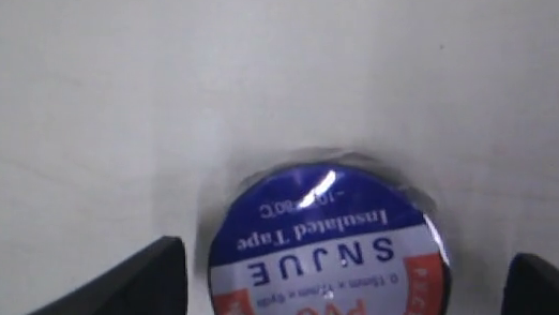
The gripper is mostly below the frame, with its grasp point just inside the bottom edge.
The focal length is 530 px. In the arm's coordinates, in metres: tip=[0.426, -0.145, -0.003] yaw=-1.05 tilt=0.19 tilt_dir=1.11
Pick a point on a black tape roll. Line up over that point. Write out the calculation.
Black tape roll: pixel (328, 282)
Where the gripper would land: (342, 300)
Gap right in the picture ≈ -0.003 m
Gap up in the picture ≈ 0.007 m
Picture right, in the arm's axes = (cos(yaw), sin(yaw)) = (cos(-1.05), sin(-1.05)) = (0.498, -0.867)
Picture up, in the arm's axes = (-sin(yaw), cos(yaw)) = (0.867, 0.498)
Move = gap right × picture right + gap up × picture up = -0.003 × (0.498, -0.867) + 0.007 × (0.867, 0.498) = (0.005, 0.006) m
Target = tip + move = (0.426, -0.145) + (0.005, 0.006) = (0.431, -0.139) m
Distance to move = √(0.005² + 0.006²) = 0.008 m
Lined up already (within 0.02 m)? 0.008 < 0.02, so yes
